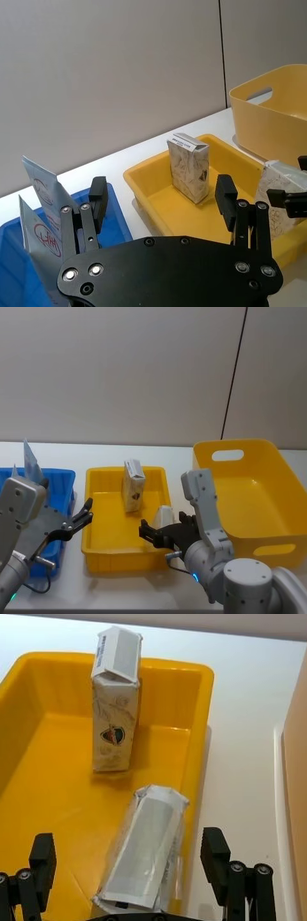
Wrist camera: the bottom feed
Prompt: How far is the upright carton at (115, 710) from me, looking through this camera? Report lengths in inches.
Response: roughly 10.0 in

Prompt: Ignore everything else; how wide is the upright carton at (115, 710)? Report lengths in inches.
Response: roughly 1.3 in

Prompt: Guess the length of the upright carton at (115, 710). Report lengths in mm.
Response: roughly 118 mm

